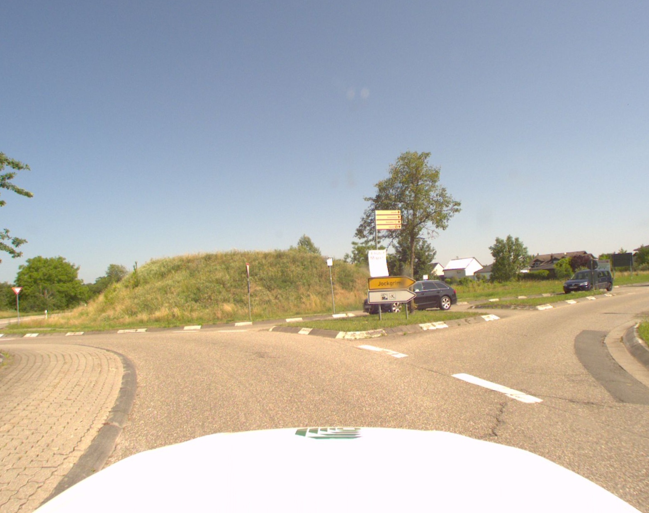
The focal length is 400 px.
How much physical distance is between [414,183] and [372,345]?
7287 mm

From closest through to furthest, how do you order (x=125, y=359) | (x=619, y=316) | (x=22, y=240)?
(x=125, y=359)
(x=22, y=240)
(x=619, y=316)

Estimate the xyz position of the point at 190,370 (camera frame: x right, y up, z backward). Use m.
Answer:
(-2.26, -1.91, -6.72)

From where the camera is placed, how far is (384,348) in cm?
830

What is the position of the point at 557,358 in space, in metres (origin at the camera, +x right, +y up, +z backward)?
(4.06, -1.74, -6.93)

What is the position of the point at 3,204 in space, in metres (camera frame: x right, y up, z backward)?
(-7.68, 1.22, -9.66)

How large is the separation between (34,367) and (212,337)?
5.19m

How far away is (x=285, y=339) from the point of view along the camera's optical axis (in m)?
10.4

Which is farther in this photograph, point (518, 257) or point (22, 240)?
point (518, 257)

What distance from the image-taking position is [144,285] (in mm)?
31242

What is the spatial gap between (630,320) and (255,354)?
36.4 ft

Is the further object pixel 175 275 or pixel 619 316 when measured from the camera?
pixel 175 275

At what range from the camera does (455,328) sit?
10.9 metres

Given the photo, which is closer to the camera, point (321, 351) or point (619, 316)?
point (321, 351)

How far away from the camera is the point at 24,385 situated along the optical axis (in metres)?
5.48

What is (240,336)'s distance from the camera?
455 inches

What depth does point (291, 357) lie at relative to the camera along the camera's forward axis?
771cm

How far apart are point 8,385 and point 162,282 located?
26.0 meters

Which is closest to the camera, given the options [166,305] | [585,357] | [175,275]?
[585,357]

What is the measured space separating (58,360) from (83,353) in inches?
41.0

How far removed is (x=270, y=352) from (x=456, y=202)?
8.08 meters

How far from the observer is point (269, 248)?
32.5m

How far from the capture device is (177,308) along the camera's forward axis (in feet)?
83.9
